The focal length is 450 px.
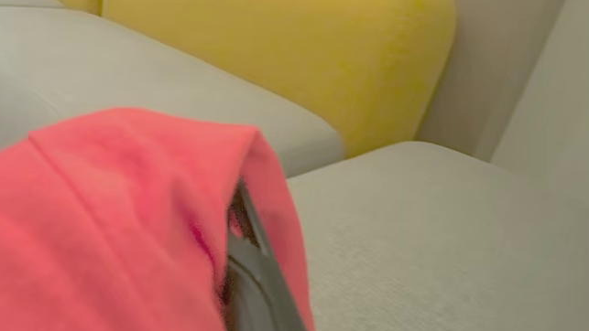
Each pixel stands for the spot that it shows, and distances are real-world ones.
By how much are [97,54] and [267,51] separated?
0.432m

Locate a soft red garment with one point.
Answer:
[3, 274]

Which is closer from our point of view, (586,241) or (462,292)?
(462,292)

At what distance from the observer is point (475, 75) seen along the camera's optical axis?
1.230m

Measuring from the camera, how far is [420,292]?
0.510m

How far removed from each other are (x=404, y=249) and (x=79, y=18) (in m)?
1.155

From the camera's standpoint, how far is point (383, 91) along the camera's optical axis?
1055mm

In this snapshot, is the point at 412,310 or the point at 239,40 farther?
the point at 239,40

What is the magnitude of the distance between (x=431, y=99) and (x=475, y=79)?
0.383 feet

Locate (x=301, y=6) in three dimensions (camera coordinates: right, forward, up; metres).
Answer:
(0.020, 1.099, 0.385)

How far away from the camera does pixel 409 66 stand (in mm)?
1060

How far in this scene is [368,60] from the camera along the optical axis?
103.4cm

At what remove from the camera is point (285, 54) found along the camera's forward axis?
114.1 cm

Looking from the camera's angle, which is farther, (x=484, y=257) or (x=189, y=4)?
(x=189, y=4)

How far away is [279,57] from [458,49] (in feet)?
1.495

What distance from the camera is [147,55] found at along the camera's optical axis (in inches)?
41.97

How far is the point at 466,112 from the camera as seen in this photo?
125.9cm

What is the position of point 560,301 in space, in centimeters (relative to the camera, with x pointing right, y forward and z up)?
(27.9, 57.2, -14.3)
